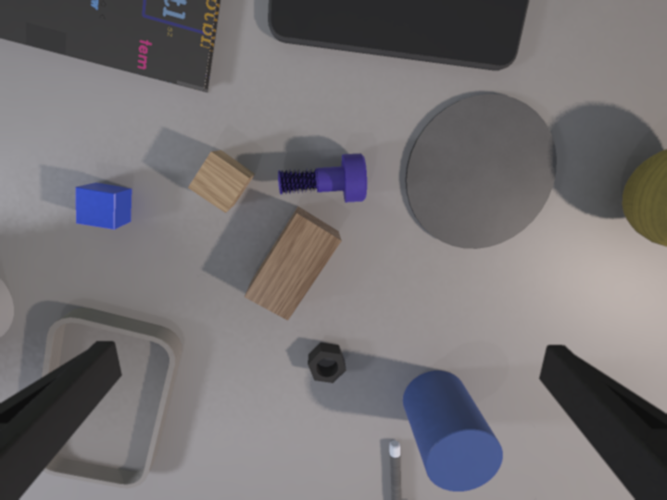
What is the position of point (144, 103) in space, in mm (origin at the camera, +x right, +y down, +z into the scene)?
(-117, -91, 230)

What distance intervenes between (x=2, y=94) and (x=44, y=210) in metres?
0.072

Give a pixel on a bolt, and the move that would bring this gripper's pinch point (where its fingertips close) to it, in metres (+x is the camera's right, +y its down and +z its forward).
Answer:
[330,179], offset (-0.001, -0.072, 0.133)

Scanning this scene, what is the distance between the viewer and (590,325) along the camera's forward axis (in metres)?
0.296

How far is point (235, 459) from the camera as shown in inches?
12.39

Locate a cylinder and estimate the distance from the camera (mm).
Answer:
(450, 432), 240 mm

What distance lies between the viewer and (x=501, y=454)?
0.808 feet

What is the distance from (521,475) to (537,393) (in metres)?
0.088

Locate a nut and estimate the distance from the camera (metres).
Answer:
(329, 370), 0.287 metres

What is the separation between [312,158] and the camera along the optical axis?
24.6 centimetres

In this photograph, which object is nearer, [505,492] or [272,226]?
[272,226]

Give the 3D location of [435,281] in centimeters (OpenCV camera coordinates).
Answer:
(7.6, 2.3, 27.7)

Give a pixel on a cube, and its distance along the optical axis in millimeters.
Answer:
[103, 206], 225 millimeters

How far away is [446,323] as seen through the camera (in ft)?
0.945

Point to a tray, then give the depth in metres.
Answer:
(127, 405), 0.289 metres

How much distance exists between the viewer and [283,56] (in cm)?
22.7

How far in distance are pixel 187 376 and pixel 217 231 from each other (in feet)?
0.393

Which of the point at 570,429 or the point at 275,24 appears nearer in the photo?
the point at 275,24

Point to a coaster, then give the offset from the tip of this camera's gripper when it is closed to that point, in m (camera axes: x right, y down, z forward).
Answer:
[481, 171], offset (0.101, -0.081, 0.156)

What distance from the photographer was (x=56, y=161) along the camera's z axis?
237 millimetres

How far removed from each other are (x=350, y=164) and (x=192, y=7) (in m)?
0.124

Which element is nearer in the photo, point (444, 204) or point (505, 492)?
point (444, 204)

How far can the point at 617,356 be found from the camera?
30.7cm
